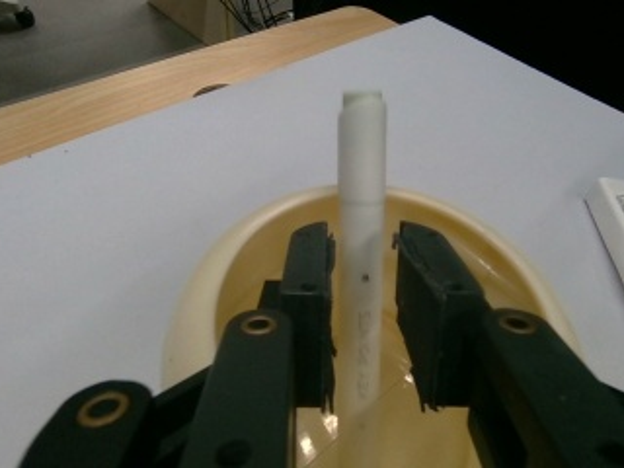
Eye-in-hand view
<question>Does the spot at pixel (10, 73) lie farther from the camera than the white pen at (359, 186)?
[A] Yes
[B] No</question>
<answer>A</answer>
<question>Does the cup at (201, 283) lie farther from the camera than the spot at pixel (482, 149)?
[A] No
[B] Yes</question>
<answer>A</answer>
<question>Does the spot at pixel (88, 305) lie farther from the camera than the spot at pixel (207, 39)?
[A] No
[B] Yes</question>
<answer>A</answer>
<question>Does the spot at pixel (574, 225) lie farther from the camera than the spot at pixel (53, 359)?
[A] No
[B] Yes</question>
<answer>B</answer>
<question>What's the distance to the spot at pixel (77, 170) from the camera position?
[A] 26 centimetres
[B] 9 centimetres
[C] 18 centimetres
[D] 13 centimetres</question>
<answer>A</answer>
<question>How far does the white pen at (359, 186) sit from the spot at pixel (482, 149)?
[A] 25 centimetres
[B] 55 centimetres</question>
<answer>A</answer>
